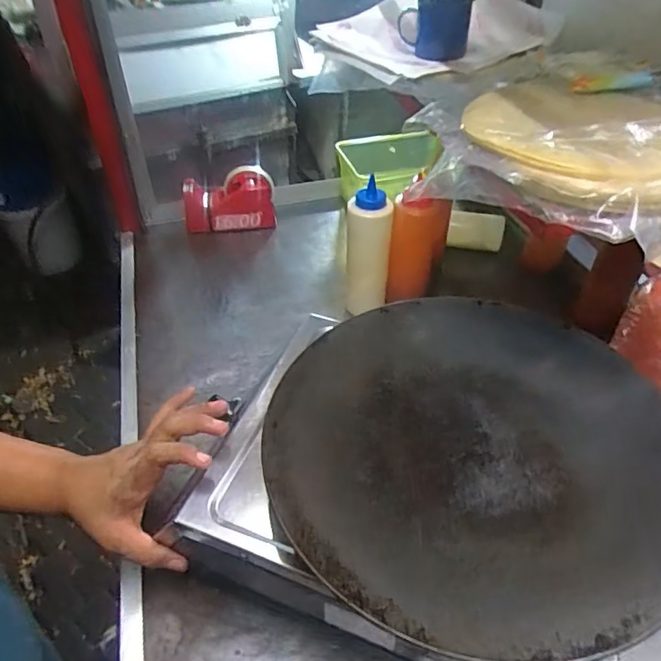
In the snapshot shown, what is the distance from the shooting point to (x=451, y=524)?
396 millimetres

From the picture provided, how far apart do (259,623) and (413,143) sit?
2.869 feet

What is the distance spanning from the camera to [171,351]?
75.1cm

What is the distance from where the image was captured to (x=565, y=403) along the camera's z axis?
1.567 ft

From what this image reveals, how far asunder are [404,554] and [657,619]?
0.508 ft

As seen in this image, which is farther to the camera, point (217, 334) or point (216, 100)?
point (216, 100)

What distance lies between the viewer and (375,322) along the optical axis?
21.49 inches

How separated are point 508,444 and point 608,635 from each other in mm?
157

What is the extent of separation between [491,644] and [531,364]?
0.871 feet

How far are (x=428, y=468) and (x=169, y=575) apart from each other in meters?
0.27

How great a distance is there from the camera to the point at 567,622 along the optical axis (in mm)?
329

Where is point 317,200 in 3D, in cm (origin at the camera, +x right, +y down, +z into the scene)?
(-2.5, -25.9, 107.0)

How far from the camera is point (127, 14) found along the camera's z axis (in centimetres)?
158.4

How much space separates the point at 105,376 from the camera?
6.899 feet

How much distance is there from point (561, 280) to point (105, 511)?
2.229 ft

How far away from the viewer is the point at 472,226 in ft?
2.98

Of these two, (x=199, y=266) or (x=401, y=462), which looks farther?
(x=199, y=266)

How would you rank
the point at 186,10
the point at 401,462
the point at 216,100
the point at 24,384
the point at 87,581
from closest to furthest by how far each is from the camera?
the point at 401,462 → the point at 87,581 → the point at 186,10 → the point at 216,100 → the point at 24,384

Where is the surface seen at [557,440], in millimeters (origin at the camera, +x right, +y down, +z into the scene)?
(191, 92, 451)

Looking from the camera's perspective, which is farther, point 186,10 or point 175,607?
point 186,10

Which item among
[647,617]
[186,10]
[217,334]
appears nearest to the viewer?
[647,617]

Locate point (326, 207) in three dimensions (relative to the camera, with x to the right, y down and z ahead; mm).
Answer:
(-8, -240, 1053)

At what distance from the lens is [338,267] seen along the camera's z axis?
2.877 ft
